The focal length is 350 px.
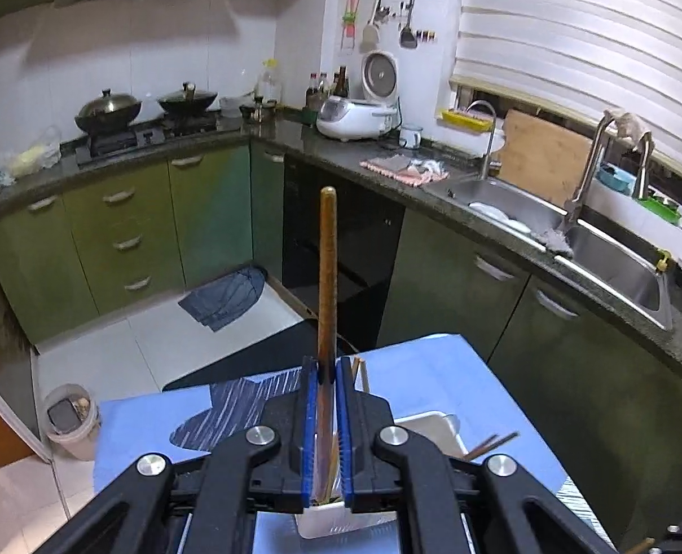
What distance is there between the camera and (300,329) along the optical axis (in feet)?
5.258

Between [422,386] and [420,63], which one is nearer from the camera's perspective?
[422,386]

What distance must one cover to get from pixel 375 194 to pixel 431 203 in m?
0.202

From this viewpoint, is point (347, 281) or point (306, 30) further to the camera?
point (306, 30)

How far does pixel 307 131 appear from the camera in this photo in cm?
150.7

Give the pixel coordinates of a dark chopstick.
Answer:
[328, 275]

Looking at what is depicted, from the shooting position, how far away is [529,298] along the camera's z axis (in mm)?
760

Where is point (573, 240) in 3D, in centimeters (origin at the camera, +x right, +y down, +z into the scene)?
(67.8, -10.7, 84.4)

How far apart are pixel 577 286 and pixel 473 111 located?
989 mm

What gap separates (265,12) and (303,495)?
2.313m

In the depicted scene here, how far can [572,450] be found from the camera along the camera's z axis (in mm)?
746

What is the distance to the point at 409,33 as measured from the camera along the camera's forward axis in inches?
49.92

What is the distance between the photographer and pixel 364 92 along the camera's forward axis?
1.501 meters

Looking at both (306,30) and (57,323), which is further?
(306,30)

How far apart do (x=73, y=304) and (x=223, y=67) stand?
1513mm

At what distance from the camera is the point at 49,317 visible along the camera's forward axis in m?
1.159

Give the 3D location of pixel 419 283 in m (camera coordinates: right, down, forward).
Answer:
(0.238, 0.020, 1.036)

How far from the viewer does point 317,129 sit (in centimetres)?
154.5
